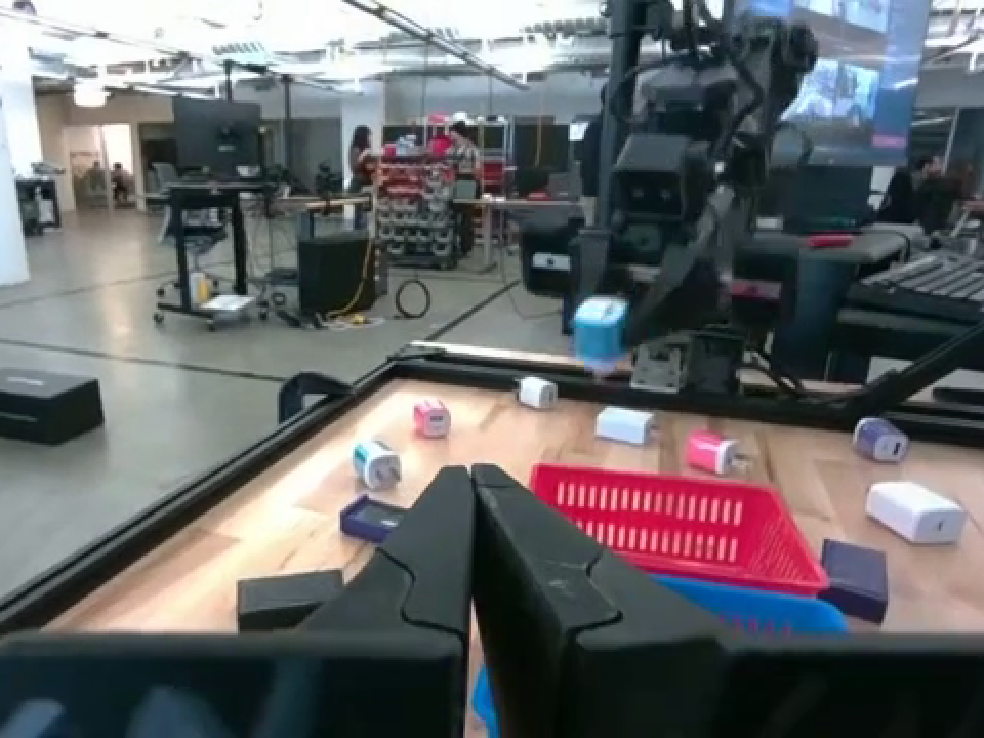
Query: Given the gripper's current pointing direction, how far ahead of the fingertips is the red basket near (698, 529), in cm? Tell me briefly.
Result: About 28cm, forward only.
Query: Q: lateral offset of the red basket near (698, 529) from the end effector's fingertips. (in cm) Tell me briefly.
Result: 18cm right, approximately.
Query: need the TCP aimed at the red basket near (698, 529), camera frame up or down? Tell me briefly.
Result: I'd say down.
